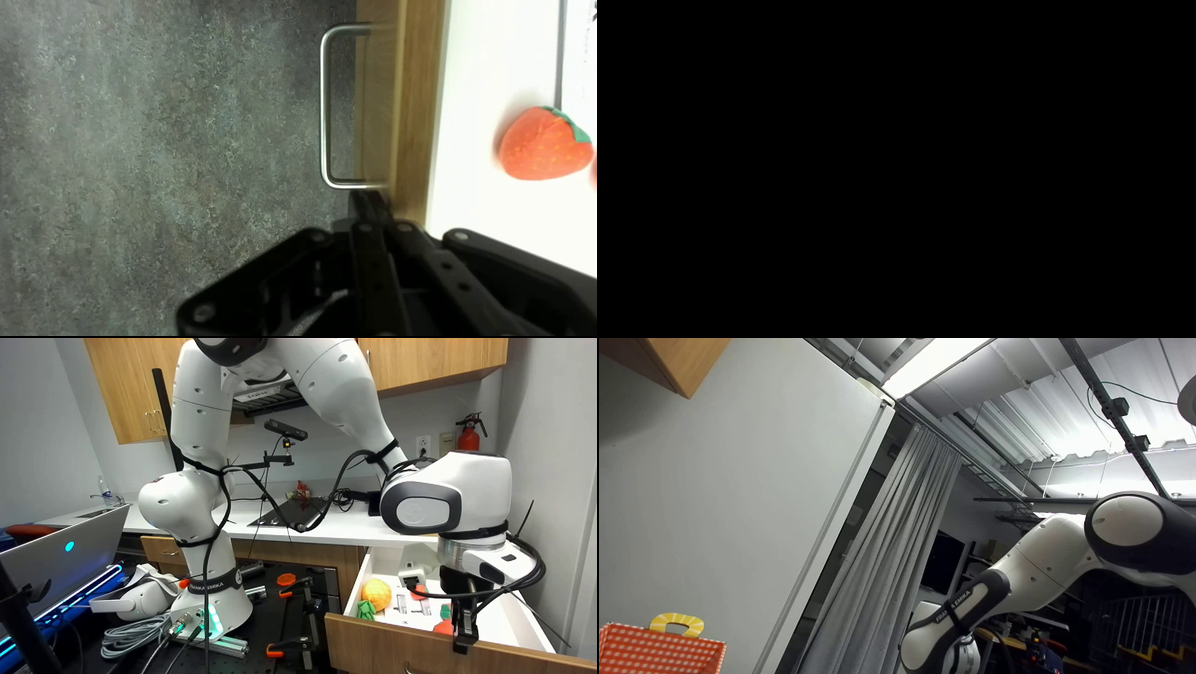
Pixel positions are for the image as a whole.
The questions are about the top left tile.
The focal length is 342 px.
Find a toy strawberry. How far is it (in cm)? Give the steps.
Location: (543, 144)
Endpoints: (512, 123), (569, 174)
Span in the image = √((569 - 512)² + (174 - 123)²) = 76 px
Actual span ≈ 5.2 cm
Distance = focal length × actual span / span in the image = 342 × 5.2 / 76 = 23.4 cm
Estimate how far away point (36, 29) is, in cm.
100.0
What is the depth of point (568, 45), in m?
0.25
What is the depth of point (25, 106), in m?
1.07
